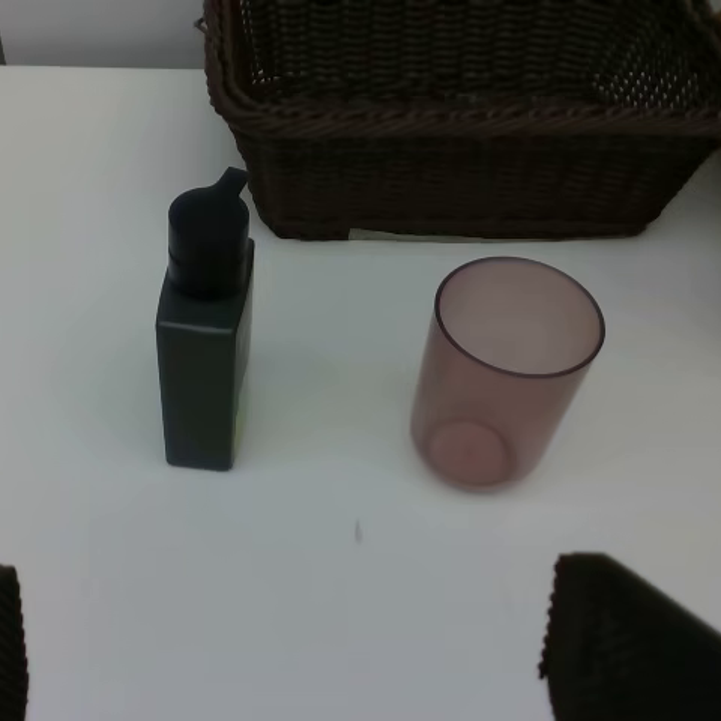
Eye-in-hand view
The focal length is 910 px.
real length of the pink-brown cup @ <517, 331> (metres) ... 0.107
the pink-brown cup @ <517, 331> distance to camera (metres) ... 0.411
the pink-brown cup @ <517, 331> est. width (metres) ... 0.064
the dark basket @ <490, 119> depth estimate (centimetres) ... 46.2
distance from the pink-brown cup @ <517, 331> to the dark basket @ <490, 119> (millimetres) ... 119
